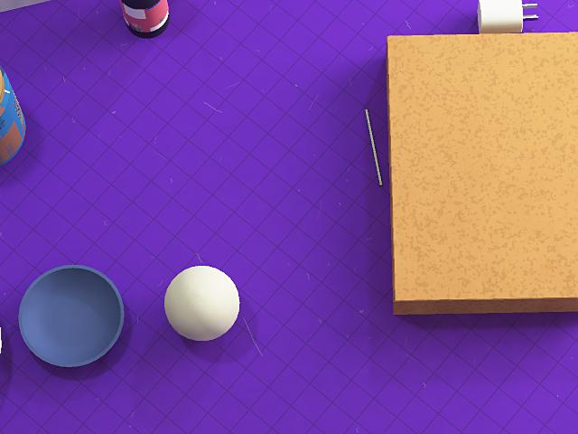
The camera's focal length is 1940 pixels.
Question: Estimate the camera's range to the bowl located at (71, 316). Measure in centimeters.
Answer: The depth is 175cm.

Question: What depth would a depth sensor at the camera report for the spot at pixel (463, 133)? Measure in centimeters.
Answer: The spot at pixel (463, 133) sits about 175cm away.

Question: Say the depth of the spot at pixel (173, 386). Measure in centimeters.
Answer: About 173cm from the camera.

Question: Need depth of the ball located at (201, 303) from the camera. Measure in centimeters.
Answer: The depth is 169cm.

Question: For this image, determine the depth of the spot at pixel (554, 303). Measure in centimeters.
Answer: I'd estimate 172cm.

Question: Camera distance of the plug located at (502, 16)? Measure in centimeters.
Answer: That's 181cm.

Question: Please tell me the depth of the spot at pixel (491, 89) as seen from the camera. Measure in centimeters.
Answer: Roughly 177cm.

